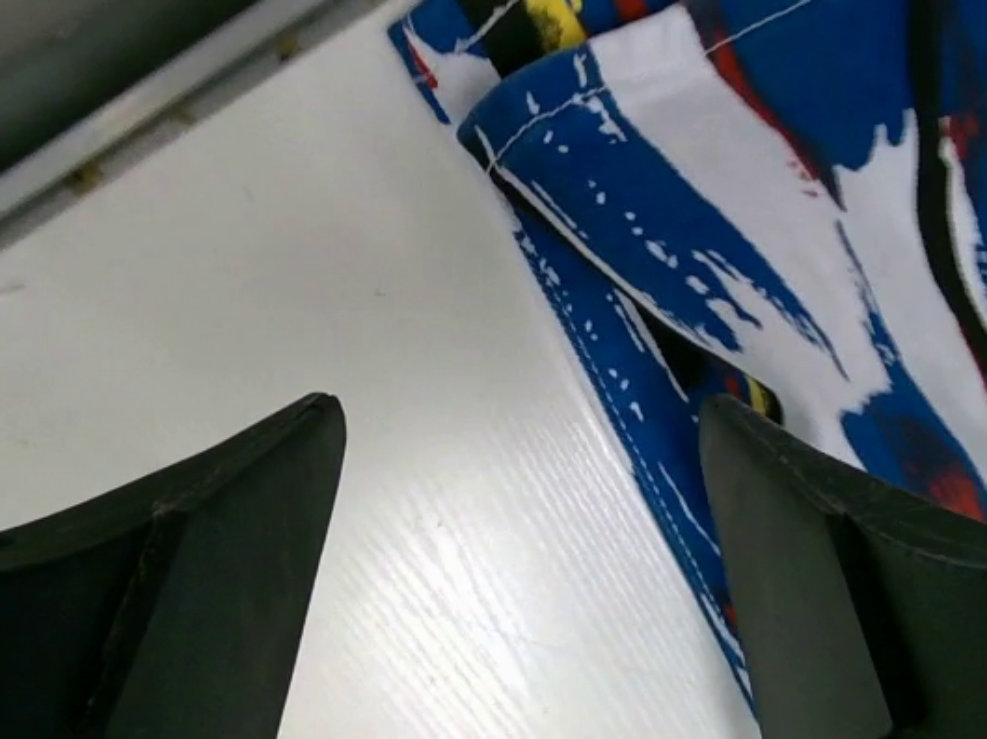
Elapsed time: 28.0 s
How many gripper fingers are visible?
There are two gripper fingers visible.
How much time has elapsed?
The elapsed time is 28.0 s.
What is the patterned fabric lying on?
A white surface
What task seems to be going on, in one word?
Folding
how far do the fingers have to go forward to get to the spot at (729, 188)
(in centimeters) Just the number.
6.7
